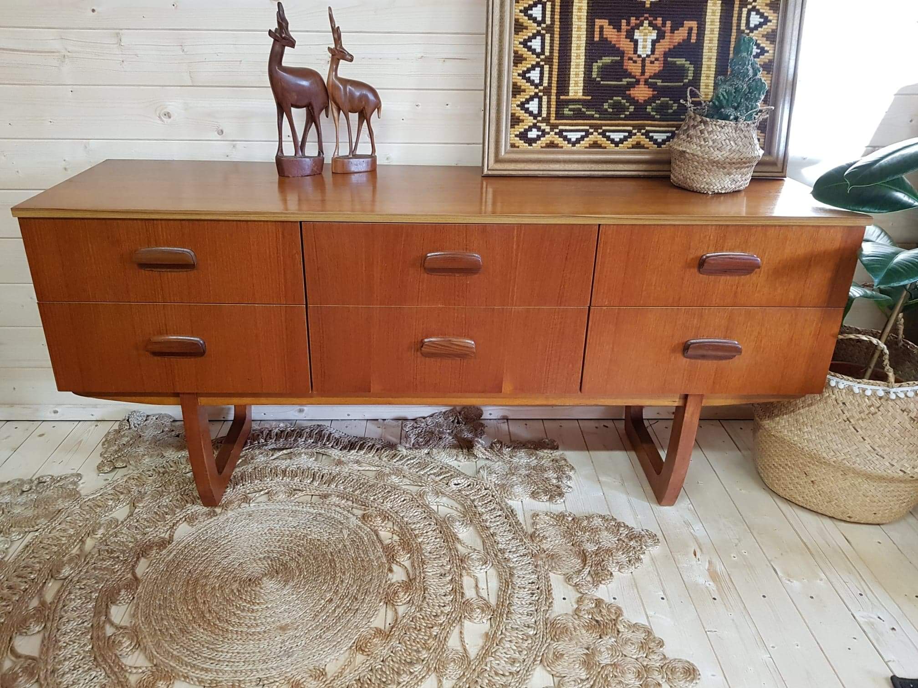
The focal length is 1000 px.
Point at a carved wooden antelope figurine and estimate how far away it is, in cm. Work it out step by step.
Position in the image: (350, 104)
Endpoints: (329, 7), (361, 170)
Span in the image = √((361 − 329)² + (170 − 7)²) = 166 px
Physical span ≈ 32.2 cm
Depth = focal length × physical span / span in the image = 1000 × 32.2 / 166 = 194.0 cm
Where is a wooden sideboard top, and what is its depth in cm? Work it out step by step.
Position in the image: (411, 198)
Endpoints: (19, 204), (868, 217)
Span in the image = √((868 − 19)² + (217 − 204)²) = 849 px
Physical span ≈ 152.5 cm
Depth = focal length × physical span / span in the image = 1000 × 152.5 / 849 = 179.6 cm
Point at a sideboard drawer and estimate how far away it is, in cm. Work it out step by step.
Position in the image: (449, 264)
Endpoints: (306, 264), (592, 264)
Span in the image = 592 − 306 = 286 px
Physical span ≈ 49.6 cm
Depth = focal length × physical span / span in the image = 1000 × 49.6 / 286 = 173.4 cm
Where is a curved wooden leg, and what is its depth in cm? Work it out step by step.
Position in the image: (675, 453)
Endpoints: (660, 503), (685, 394)
Span in the image = √((685 − 660)² + (503 − 394)²) = 112 px
Physical span ≈ 22.7 cm
Depth = focal length × physical span / span in the image = 1000 × 22.7 / 112 = 202.7 cm
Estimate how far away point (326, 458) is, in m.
2.186
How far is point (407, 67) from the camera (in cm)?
203.0
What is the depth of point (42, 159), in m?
2.078
